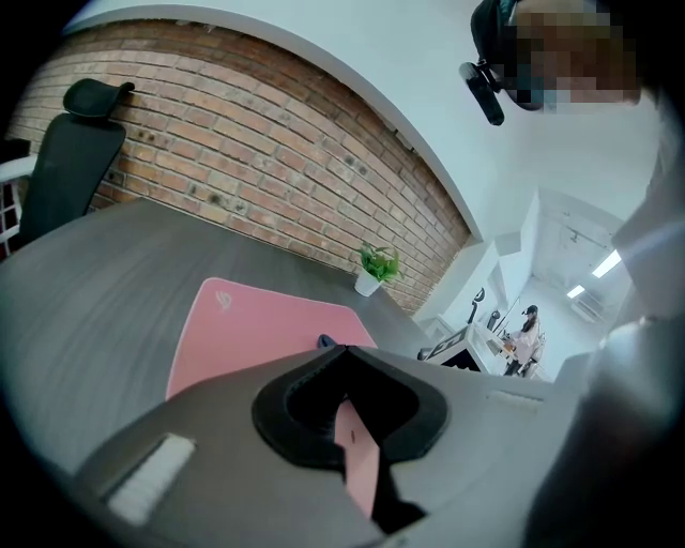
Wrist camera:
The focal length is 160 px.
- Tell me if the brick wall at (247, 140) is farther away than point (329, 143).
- nope
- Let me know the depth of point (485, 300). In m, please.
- about 2.143 metres
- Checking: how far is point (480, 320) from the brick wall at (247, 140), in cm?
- about 408.6 centimetres
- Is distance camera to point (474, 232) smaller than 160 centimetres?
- yep
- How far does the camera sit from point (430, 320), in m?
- about 1.189 metres
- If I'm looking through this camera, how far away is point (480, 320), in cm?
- about 262.5 centimetres
